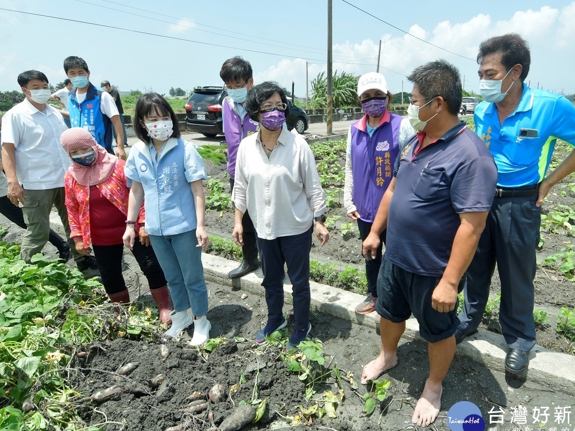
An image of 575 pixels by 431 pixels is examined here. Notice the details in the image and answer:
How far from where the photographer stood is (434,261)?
199 centimetres

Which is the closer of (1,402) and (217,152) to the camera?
(1,402)

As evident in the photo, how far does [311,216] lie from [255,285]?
4.27ft

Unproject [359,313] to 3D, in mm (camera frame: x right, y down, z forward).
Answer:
(585, 801, 3057)

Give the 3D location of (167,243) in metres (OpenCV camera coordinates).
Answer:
(-0.92, 0.22, 2.92)

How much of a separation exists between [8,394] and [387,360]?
2.37m

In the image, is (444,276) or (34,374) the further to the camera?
(34,374)

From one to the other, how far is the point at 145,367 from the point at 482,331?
94.4 inches

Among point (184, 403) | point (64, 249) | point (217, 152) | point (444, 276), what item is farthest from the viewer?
point (217, 152)

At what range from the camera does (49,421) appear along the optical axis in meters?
2.09

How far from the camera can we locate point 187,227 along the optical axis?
2.83 m

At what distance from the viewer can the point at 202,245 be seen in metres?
2.84

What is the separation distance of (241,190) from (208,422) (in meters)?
1.53

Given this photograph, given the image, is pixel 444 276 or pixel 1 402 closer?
pixel 444 276

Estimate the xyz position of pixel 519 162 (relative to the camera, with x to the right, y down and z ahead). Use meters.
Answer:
(1.45, -0.33, 2.33)

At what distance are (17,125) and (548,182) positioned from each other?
466 cm

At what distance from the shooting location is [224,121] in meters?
3.65

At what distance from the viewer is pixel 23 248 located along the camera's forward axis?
404 centimetres

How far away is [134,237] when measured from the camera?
3.00 m

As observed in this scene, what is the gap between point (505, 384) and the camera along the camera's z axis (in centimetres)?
243

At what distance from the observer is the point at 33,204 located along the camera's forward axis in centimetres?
399

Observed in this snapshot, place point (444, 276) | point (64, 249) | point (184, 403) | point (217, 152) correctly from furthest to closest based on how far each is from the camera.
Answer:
point (217, 152) > point (64, 249) > point (184, 403) > point (444, 276)

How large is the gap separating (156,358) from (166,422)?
1.78 feet
